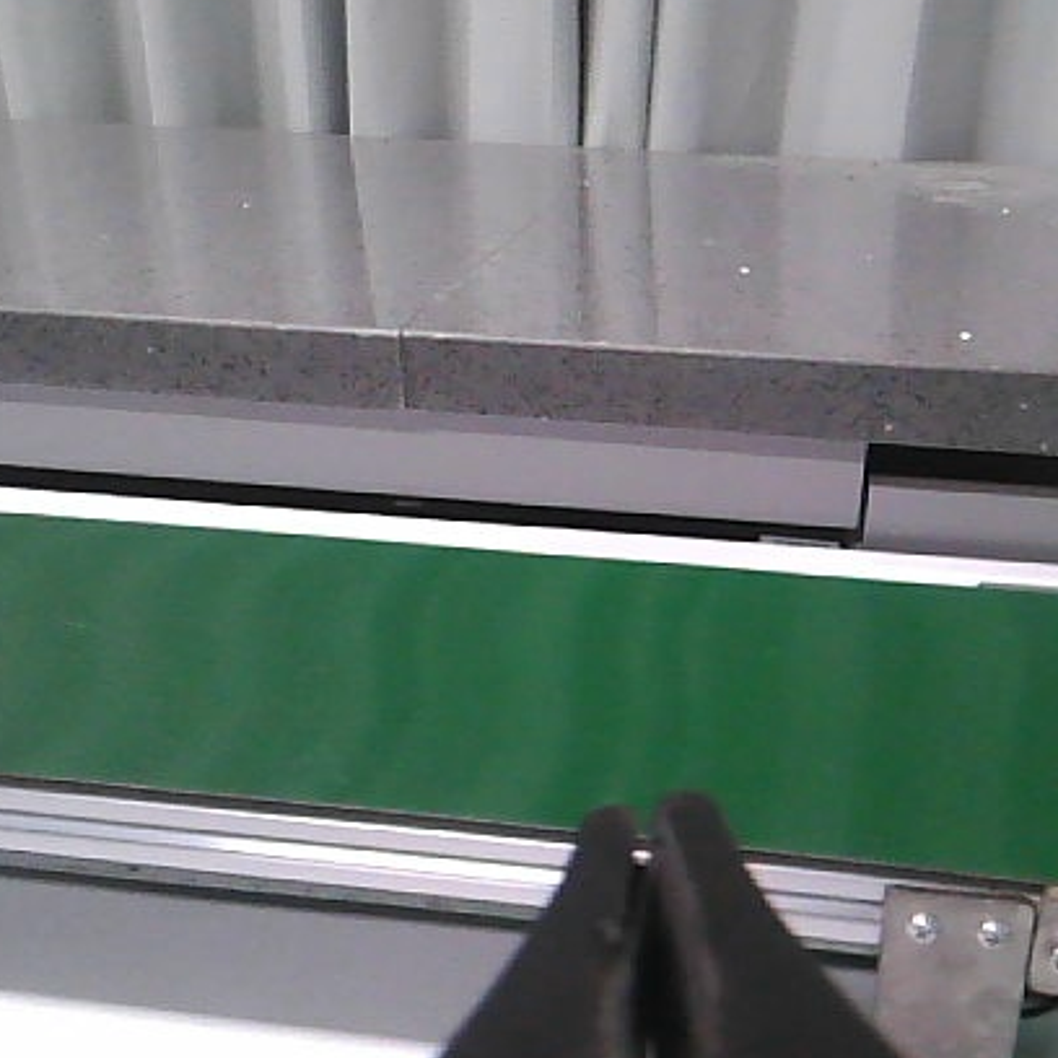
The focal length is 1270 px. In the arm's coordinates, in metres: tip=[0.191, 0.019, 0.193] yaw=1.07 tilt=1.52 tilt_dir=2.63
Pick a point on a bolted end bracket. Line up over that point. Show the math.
Bolted end bracket: at (952, 945)
Where the gripper would land: below the picture
Offset right in the picture ≈ 0.073 m
Offset up in the picture ≈ 0.143 m
Picture right, in the arm's axes = (cos(yaw), sin(yaw)) = (cos(1.07), sin(1.07)) = (0.480, 0.877)
Picture up, in the arm's axes = (-sin(yaw), cos(yaw)) = (-0.877, 0.480)
Move = offset right × picture right + offset up × picture up = 0.073 × (0.480, 0.877) + 0.143 × (-0.877, 0.480) = (-0.090, 0.133) m
Goal = tip + move = (0.191, 0.019) + (-0.090, 0.133) = (0.101, 0.152) m
Distance to move = √((-0.090)² + 0.133²) = 0.161 m
Lined up before moving (within 0.02 m)? 0.161 ≥ 0.02, so no
